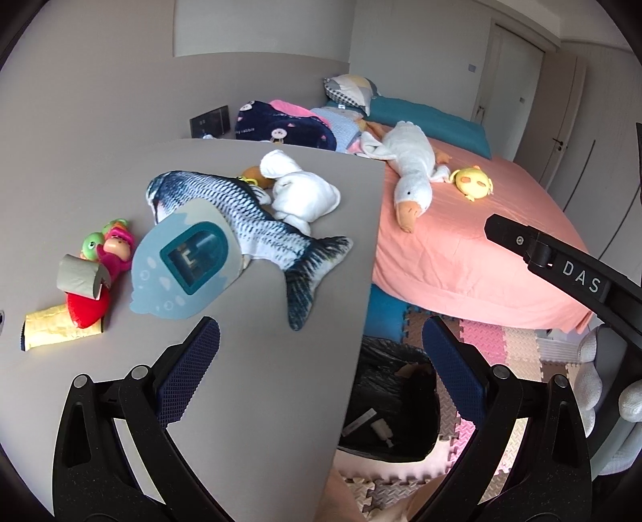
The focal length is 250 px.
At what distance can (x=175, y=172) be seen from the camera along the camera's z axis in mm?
242

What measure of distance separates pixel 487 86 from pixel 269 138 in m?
4.127

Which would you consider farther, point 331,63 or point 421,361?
point 331,63

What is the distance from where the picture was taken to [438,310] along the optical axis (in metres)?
1.034

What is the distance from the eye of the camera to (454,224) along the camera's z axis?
0.821 metres

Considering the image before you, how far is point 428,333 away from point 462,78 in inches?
126.79

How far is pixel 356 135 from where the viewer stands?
1062mm

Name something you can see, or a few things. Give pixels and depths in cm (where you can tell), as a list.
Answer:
- toilet-roll tube [80, 277]
- dresser [281, 402]: 14.4 cm

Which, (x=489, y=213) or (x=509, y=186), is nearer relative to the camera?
(x=489, y=213)

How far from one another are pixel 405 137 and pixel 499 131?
3587 mm

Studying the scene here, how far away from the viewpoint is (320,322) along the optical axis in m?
0.193

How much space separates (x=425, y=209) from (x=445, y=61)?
8.347 ft

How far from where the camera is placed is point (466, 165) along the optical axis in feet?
4.327

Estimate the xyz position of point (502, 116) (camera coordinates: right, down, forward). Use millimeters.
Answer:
(2987, -2311, 2809)

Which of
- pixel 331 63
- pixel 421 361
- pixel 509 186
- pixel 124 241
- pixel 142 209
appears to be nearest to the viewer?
pixel 124 241

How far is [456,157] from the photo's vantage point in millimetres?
1392

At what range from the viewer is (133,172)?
0.366m

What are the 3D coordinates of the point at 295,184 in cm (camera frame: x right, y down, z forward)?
(-2.7, -7.0, 23.7)
